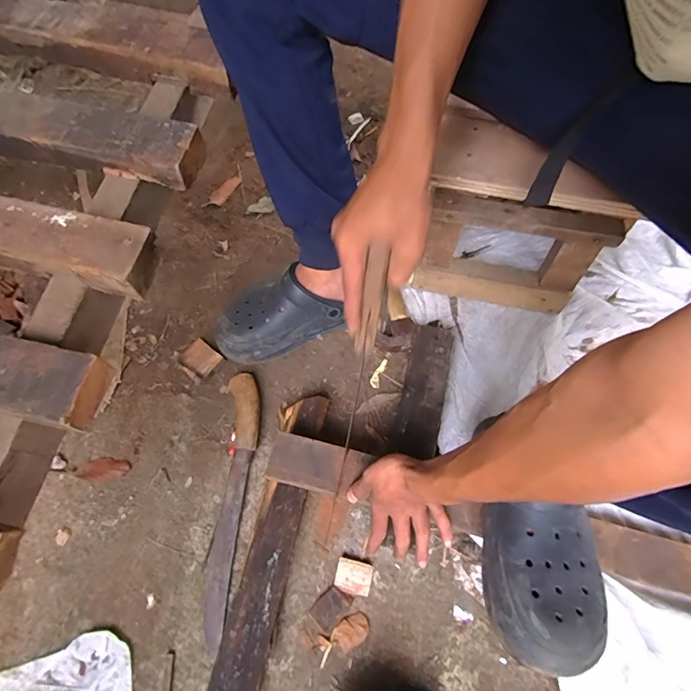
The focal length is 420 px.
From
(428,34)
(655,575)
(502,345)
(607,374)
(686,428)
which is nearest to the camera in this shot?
(686,428)

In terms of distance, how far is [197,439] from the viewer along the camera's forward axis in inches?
24.64

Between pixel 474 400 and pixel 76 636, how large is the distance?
0.60 m

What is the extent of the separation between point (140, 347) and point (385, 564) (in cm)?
49.8

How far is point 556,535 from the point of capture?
419 millimetres

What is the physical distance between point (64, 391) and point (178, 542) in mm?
333

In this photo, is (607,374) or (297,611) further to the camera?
(297,611)

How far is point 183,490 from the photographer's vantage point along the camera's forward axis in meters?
0.60

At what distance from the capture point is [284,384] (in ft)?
2.19

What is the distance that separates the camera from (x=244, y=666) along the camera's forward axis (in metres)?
0.48

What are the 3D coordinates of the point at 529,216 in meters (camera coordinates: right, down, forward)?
(0.232, -0.163, 0.535)

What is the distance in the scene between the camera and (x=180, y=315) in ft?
2.34

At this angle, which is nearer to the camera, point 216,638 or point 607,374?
point 607,374

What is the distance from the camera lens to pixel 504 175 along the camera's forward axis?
0.48 meters

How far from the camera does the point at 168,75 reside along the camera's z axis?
485mm

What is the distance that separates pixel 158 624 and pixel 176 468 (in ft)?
0.63

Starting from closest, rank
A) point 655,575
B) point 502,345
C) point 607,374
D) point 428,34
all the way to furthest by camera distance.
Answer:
1. point 607,374
2. point 428,34
3. point 655,575
4. point 502,345

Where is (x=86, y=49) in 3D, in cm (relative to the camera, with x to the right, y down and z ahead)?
(-29.1, -33.2, 47.4)

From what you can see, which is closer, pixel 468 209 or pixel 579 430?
pixel 579 430

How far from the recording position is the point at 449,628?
539 mm

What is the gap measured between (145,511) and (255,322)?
30.4cm

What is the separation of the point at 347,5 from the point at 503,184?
23.5 centimetres

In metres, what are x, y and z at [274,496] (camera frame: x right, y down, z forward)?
(-0.094, 0.200, 0.559)
